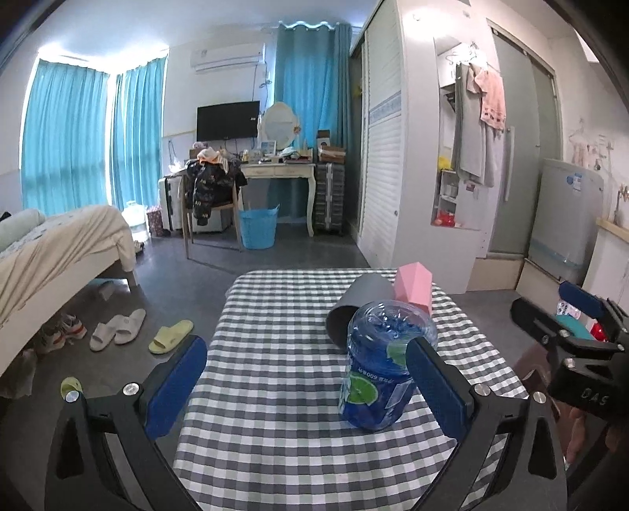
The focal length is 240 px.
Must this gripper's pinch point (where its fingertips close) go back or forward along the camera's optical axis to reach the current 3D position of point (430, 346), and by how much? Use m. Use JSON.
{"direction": "back", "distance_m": 0.037}

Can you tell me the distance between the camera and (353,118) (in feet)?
7.138

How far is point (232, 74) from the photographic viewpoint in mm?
1990

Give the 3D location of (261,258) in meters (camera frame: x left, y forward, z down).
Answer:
(0.337, 1.823, -0.076)

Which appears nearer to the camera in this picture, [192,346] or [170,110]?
[192,346]

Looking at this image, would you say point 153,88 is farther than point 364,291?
Yes

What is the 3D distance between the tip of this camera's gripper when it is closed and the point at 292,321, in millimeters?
209

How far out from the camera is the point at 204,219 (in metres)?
1.544

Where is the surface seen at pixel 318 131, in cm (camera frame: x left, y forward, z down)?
(-14.0, 228.7, -147.1)

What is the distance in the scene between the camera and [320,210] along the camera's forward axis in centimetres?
229.3

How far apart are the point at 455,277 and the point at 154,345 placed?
1.683 m

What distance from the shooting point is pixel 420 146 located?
991mm

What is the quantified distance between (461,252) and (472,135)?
690 mm

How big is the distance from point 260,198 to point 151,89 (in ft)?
7.525

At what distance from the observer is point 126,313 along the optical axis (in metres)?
1.089

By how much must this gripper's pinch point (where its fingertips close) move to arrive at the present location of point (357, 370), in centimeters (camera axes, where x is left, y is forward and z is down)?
(-3.7, 3.0, 3.9)

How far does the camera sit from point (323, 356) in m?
0.275

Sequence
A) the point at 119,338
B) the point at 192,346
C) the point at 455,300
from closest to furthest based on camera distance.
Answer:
the point at 192,346
the point at 119,338
the point at 455,300

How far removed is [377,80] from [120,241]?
202.7cm

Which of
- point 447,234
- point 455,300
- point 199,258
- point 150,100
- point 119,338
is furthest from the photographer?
point 150,100

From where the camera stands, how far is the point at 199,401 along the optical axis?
0.203 metres

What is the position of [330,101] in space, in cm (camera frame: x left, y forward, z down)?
(-27.3, 215.4, -180.7)

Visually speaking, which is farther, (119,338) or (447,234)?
(447,234)

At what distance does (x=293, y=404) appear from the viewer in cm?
21.2

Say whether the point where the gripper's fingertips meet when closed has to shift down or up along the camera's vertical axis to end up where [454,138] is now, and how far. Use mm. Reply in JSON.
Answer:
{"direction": "up", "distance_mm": 737}

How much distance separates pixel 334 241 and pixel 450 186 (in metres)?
1.262

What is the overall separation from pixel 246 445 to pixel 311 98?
2.822 meters
